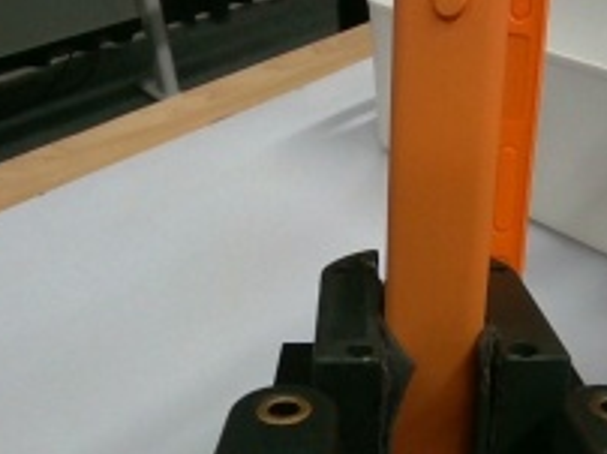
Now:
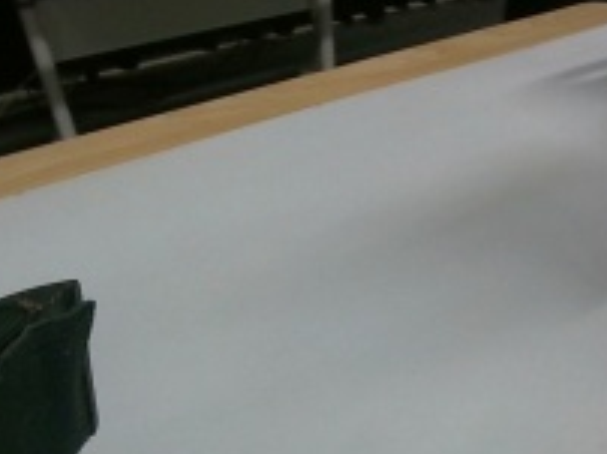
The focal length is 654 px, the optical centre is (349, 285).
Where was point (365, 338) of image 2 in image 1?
out of view
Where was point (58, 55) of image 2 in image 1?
out of view
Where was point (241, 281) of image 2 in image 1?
out of view
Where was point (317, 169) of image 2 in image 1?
[19, 289]
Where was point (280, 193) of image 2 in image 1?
out of view
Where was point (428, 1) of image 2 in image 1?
out of view
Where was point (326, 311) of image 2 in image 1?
out of view
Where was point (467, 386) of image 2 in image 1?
out of view
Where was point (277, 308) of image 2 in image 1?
out of view
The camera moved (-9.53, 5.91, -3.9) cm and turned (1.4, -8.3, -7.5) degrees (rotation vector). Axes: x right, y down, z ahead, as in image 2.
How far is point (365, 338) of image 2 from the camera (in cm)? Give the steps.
Match in image 1: out of view, so can't triangulate
Depth ≈ 27.1 cm
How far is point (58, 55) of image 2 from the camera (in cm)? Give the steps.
Match in image 1: out of view, so can't triangulate
Depth ≈ 155.6 cm
